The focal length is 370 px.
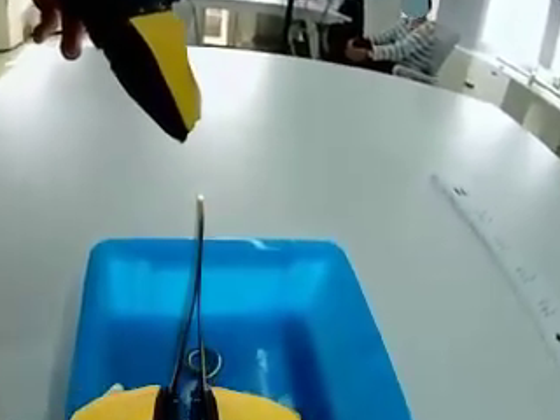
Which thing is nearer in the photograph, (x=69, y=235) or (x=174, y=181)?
(x=69, y=235)

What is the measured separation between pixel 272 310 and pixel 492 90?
128.31 inches

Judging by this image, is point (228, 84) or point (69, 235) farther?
point (228, 84)

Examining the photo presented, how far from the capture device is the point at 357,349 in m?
0.15

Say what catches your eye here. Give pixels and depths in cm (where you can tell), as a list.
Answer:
- container (363,389): 14.3 cm
- washer (202,361)
- tweezers (195,296)

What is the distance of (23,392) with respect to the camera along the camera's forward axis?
12.8cm

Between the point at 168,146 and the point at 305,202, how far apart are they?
14.0 cm

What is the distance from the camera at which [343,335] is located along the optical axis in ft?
0.55

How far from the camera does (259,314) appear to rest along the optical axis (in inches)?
7.72

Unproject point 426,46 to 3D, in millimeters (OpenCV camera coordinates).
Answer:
(903, -935, 1908)

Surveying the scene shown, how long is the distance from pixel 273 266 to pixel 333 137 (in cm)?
28.1

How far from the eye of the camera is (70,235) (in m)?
0.22

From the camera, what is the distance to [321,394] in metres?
0.17

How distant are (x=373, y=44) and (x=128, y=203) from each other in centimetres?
210.6

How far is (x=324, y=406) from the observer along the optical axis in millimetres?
161

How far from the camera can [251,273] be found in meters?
0.18

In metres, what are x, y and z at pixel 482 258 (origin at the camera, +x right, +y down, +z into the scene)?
(0.190, 0.041, 0.304)

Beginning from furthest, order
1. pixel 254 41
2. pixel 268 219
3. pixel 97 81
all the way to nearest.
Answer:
pixel 254 41, pixel 97 81, pixel 268 219
